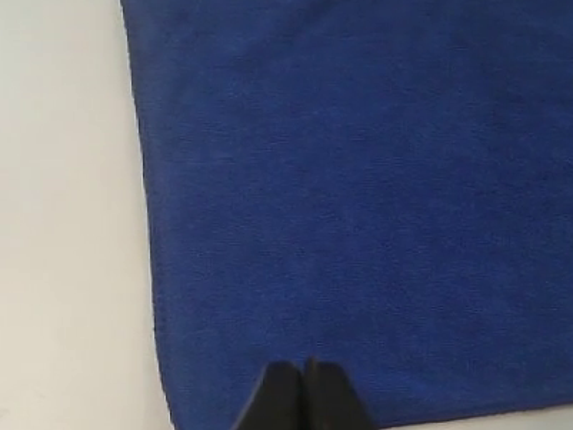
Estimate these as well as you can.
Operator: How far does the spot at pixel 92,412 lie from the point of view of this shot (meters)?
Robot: 0.332 meters
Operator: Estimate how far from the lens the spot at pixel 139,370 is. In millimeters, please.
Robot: 339 millimeters
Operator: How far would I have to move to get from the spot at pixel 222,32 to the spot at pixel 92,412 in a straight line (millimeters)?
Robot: 210 millimeters
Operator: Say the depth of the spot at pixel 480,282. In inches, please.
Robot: 13.8 inches
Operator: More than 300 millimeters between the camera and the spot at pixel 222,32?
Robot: Yes
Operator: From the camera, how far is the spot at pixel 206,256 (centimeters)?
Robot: 35.3 centimeters
